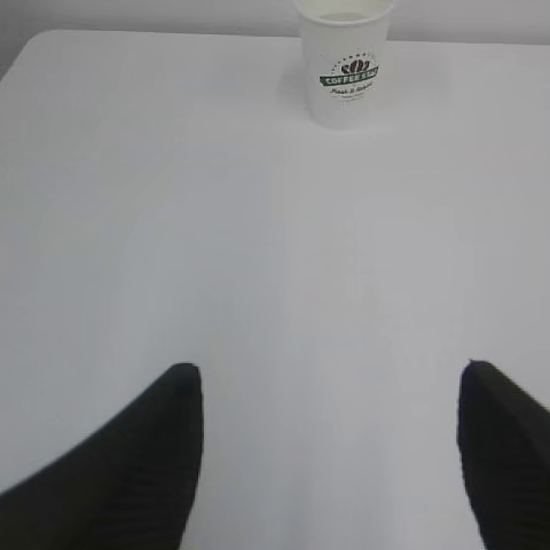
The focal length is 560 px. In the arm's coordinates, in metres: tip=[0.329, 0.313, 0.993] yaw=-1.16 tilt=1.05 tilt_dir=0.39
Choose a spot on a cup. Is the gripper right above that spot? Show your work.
Cup: pixel (346, 59)
Where the gripper would land: below the picture
Error right in the picture: about 0.024 m
Error up in the picture: about 0.373 m
Picture right, in the arm's axes = (cos(yaw), sin(yaw)) = (cos(-1.16), sin(-1.16)) = (0.399, -0.917)
Picture up, in the arm's axes = (-sin(yaw), cos(yaw)) = (0.917, 0.399)
Move = error right * picture right + error up * picture up = 0.024 * (0.399, -0.917) + 0.373 * (0.917, 0.399) = (0.352, 0.127) m
Goal = tip + move = (0.329, 0.313) + (0.352, 0.127) = (0.681, 0.440) m
Length of the move = sqrt(0.352^2 + 0.127^2) = 0.374 m
Lined up (within 0.02 m)? 0.374 >= 0.02, so no
